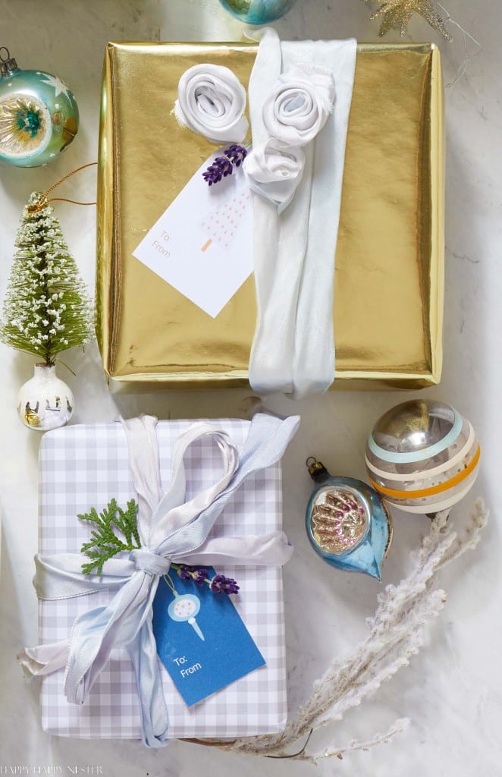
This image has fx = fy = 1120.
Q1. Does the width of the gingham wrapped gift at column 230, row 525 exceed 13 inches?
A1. no

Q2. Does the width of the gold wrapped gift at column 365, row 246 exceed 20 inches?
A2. no

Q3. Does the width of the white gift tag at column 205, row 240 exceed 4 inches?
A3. no

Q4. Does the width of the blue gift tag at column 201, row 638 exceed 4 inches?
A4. no

